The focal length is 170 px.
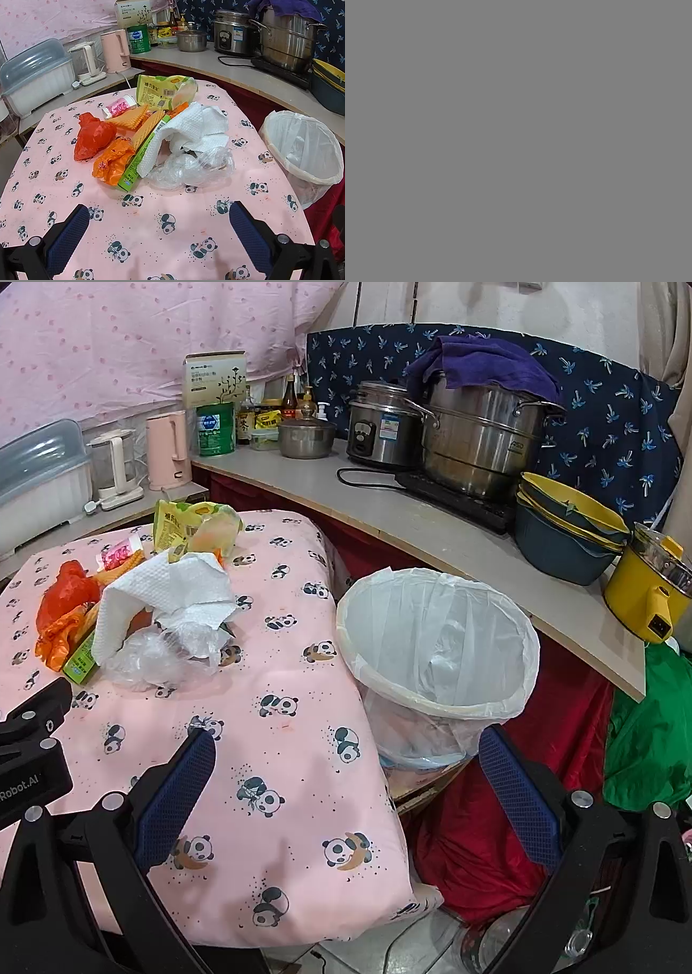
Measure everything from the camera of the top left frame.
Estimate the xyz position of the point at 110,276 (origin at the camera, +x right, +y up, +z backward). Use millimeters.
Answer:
(-83, -188, -171)

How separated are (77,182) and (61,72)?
63.7cm

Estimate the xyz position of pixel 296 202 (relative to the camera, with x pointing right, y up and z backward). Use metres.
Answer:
(0.226, -0.105, -0.233)

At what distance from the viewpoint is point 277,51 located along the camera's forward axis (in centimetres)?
53.5

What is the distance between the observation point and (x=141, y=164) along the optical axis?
265 millimetres

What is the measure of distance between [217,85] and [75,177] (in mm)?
580

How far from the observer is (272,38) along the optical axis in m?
0.516

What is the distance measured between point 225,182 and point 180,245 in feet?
0.434

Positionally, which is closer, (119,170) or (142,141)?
(119,170)

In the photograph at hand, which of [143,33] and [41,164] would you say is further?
[143,33]

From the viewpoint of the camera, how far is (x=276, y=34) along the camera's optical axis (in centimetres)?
49.2

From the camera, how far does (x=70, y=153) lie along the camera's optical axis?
14.48 inches

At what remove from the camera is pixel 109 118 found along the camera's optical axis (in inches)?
16.94

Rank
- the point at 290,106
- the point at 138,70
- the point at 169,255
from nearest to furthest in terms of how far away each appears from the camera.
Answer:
the point at 169,255, the point at 290,106, the point at 138,70

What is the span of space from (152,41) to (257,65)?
0.748m

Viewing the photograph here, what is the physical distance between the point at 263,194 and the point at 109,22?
3.973ft

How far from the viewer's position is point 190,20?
3.782ft

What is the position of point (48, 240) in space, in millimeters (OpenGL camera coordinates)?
(-61, -49, -57)

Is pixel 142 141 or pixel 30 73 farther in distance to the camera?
pixel 30 73

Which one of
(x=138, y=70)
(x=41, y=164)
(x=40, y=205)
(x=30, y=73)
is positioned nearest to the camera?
(x=40, y=205)

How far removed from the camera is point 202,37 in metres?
0.838

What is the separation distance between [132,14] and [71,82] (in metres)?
0.530

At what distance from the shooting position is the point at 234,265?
17.5 cm
